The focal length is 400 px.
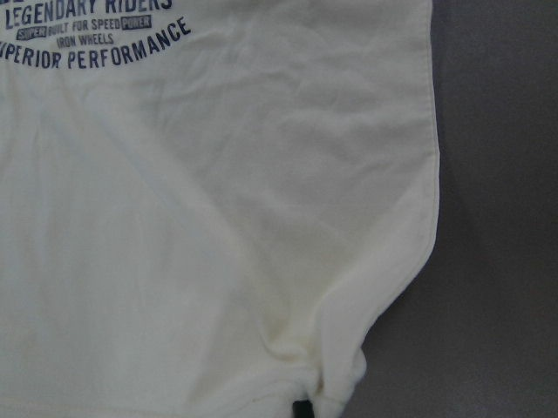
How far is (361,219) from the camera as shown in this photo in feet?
0.690

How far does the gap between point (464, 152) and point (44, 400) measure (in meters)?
0.280

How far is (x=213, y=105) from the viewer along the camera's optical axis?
22.5 cm

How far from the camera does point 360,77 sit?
208 millimetres

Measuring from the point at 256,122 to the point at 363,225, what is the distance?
0.080 metres

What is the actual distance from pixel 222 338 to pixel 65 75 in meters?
0.182

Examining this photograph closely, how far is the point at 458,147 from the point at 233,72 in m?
0.125

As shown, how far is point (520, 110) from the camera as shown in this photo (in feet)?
0.644

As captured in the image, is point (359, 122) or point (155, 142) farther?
point (155, 142)

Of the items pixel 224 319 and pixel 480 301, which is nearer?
pixel 480 301

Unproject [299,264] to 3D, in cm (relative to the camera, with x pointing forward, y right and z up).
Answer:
(21.6, 1.0, -3.0)

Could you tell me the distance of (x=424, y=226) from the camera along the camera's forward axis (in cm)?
20.4

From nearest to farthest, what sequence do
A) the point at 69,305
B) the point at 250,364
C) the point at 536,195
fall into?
the point at 536,195
the point at 250,364
the point at 69,305

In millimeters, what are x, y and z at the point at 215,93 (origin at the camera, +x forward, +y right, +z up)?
(225, -36, 64)

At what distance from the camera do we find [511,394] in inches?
7.92

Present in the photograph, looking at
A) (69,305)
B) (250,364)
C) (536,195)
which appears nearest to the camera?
(536,195)

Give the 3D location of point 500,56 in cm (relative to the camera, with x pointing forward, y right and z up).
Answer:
(19.7, 10.8, 7.4)

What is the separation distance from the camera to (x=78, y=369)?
24.0 centimetres

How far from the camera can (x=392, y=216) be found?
0.207 meters

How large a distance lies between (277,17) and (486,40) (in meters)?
0.106

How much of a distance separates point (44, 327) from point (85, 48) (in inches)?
6.74

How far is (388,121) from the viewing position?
0.677 ft
